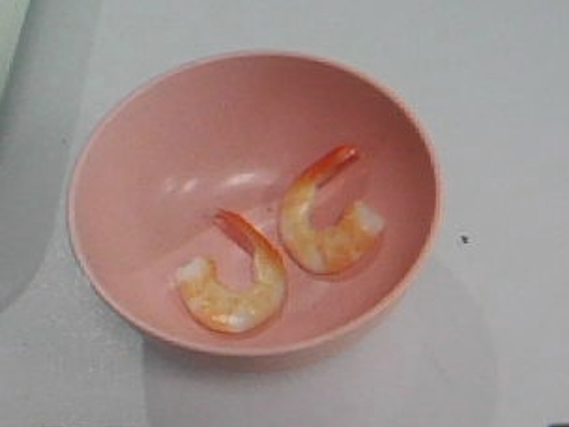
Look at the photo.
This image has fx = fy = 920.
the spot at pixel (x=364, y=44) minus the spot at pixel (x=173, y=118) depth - 0.08 metres
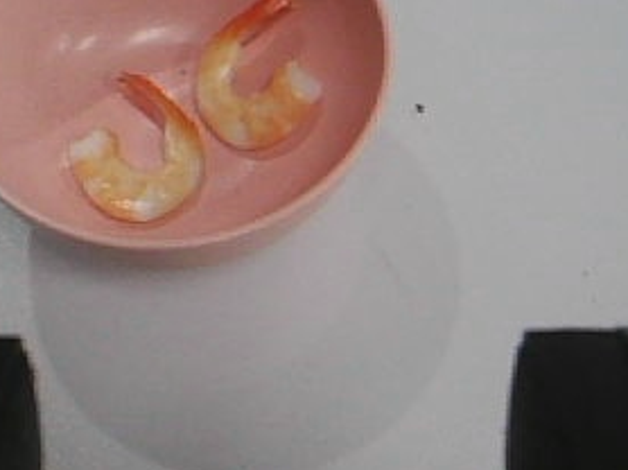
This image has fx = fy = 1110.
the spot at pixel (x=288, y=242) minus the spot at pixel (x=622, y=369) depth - 0.26 metres
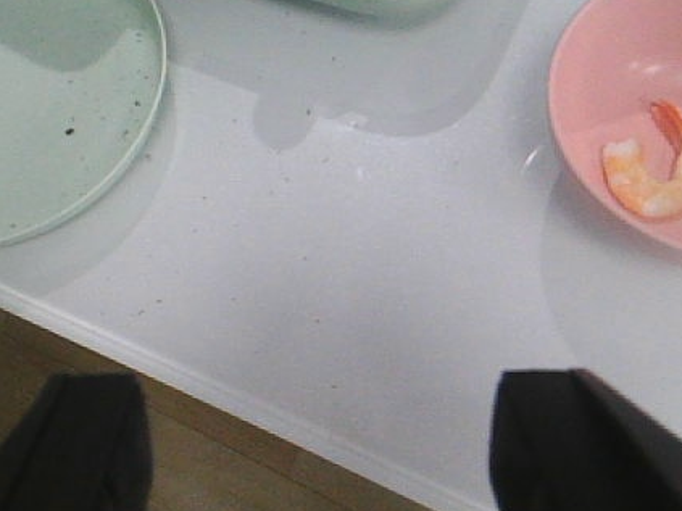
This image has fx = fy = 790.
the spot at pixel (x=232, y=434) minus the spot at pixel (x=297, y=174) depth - 0.73 metres
